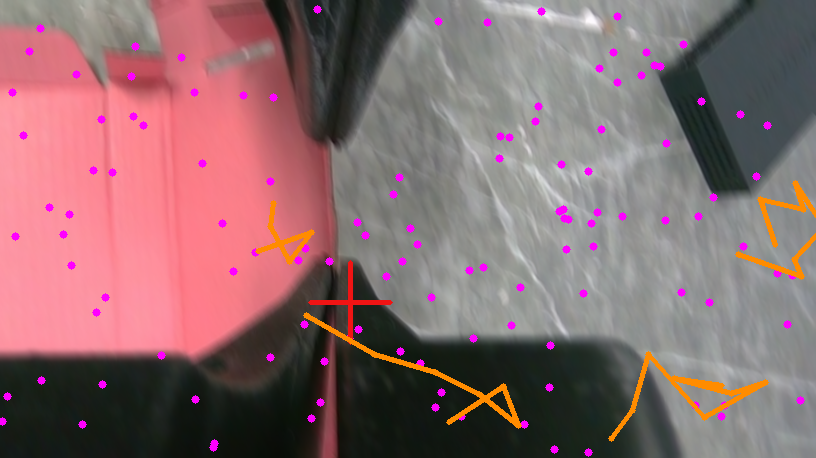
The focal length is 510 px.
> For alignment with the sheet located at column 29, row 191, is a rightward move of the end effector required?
no
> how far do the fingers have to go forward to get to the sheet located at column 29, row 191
roughly 4.4 centimetres
